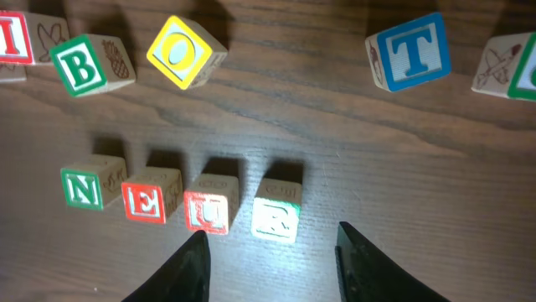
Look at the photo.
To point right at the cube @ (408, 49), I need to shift 6.9 cm to the right and 6.1 cm up.
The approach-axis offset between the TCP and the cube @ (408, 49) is 6.9 cm.
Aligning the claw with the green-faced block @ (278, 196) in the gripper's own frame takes 0.8 cm to the right and 2.9 cm down.
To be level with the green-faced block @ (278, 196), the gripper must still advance 7.5 cm.
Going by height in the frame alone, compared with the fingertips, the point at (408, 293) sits lower.
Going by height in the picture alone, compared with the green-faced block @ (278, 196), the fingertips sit lower.
